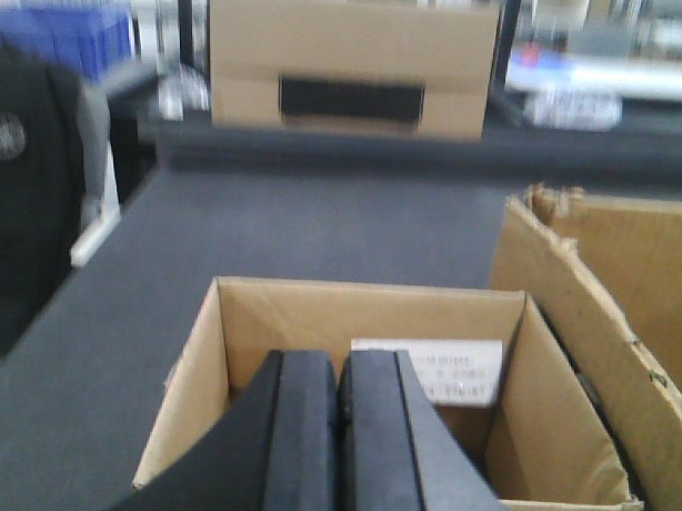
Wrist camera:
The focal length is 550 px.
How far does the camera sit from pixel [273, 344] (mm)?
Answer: 358 mm
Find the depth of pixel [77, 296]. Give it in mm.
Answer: 590 mm
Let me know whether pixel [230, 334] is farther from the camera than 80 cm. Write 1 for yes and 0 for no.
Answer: 0
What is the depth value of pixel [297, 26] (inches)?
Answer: 34.1 in
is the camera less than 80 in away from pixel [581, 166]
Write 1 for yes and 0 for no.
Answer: 1
